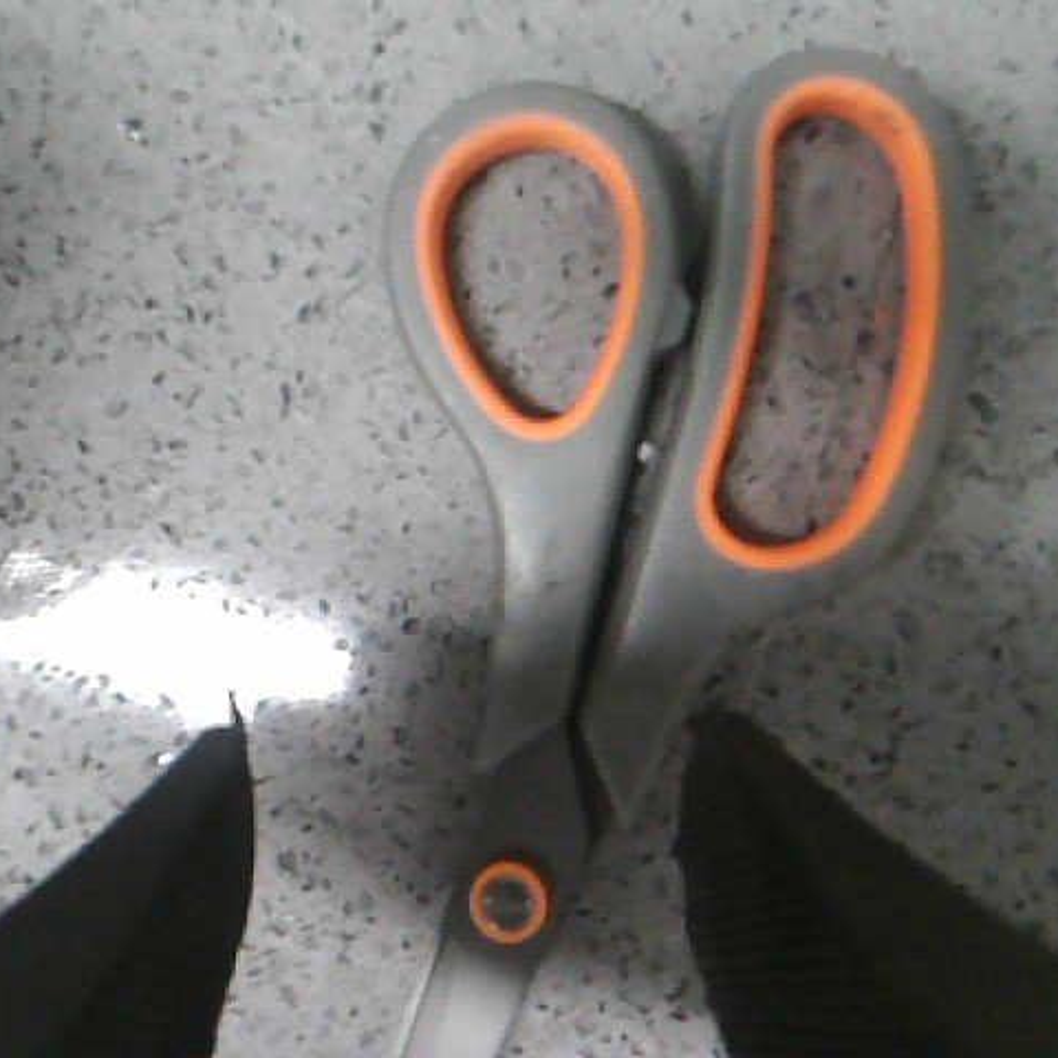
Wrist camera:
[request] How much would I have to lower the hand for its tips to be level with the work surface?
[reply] about 3.9cm
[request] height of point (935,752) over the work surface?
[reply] about 0.0cm
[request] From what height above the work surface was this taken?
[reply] about 15.6cm
